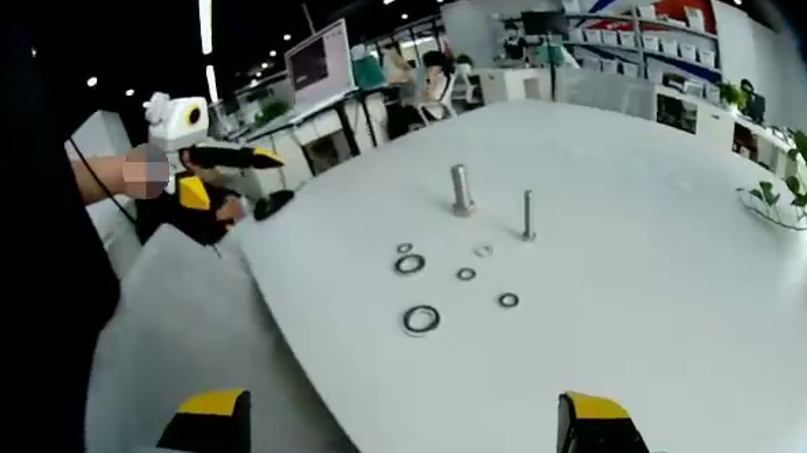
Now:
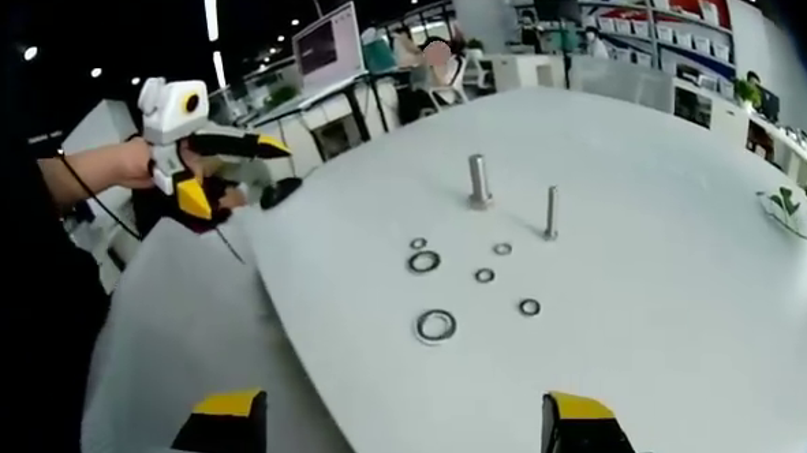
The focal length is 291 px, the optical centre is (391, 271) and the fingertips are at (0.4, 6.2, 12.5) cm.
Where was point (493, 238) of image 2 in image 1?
[475, 241]
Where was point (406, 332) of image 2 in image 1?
[393, 326]
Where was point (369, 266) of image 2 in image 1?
[358, 270]
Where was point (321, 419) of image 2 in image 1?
[319, 416]
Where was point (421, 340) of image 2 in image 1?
[407, 333]
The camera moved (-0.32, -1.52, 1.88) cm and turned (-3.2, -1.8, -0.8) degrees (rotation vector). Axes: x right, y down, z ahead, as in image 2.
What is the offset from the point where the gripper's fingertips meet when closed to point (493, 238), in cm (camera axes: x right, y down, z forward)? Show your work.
In image 1: (475, 241)
Lens distortion: too large to triangulate
Depth by eye: about 30.1 cm
Right of the camera: about 11.2 cm
Down from the camera: about -3.6 cm
Offset = (right, down, depth) - fingertips = (11.2, -3.6, 30.1) - (0.4, 6.2, 12.5) = (10.8, -9.8, 17.6) cm
Is that point where the fingertips would close? no
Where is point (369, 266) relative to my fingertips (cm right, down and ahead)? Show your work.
In image 1: (358, 270)
Lens distortion: small
Without the rotation = (358, 270) rotated by (3.2, 1.8, 0.8) degrees = (367, 253)
Shift in y = 253 - 266 = -13 px
Pixels from centre = 253 - 271 = -18 px
Depth = (focal length * move down - pixels from centre * move ahead) / shift = (291 * (-1.52) - (-18) * 1.88) / (-13) = (-442.32 - (-33.84)) / (-13) = -408.48 / (-13) = 31.4 cm
Right of the camera = (x - centre x) * depth / focal length = (369 - 391) * 31.4 / 291 = -2.4 cm
Down from the camera = (y - centre y) * depth / focal length = (266 - 271) * 31.4 / 291 = -0.5 cm
Offset = (right, down, depth) - fingertips = (-2.4, -0.5, 31.4) - (0.4, 6.2, 12.5) = (-2.8, -6.7, 18.9) cm
Is that point where the fingertips would close? no
